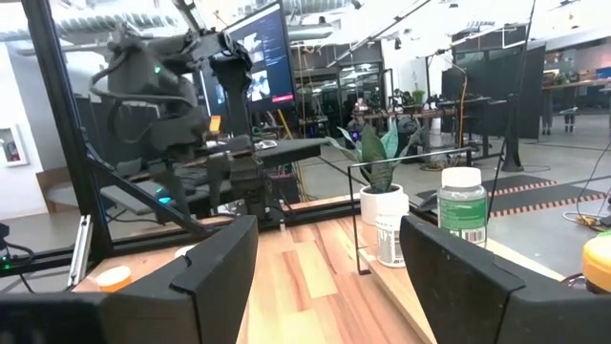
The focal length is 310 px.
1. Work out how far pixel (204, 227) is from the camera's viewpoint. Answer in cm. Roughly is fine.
about 73 centimetres
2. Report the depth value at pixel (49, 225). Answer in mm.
about 3723 millimetres
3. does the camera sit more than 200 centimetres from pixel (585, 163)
yes
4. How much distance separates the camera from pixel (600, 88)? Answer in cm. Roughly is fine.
about 432 centimetres
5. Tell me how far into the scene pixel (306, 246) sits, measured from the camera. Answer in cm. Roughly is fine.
about 63 centimetres
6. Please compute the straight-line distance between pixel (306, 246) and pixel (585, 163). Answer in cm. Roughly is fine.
about 445 centimetres
